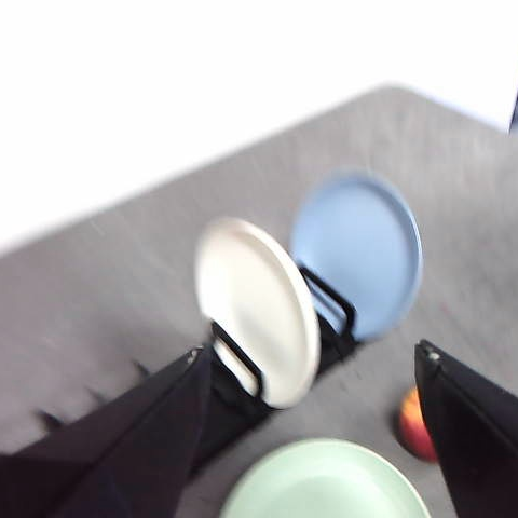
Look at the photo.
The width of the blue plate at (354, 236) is 19.3 centimeters.
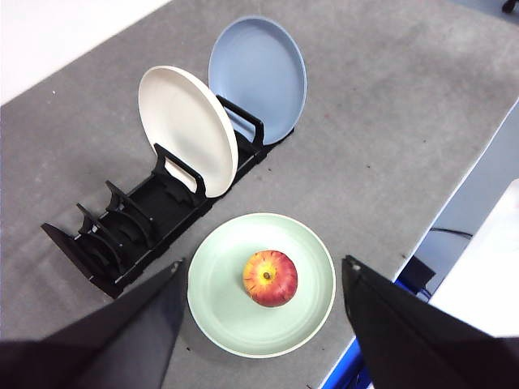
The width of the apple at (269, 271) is 7.0 centimeters.
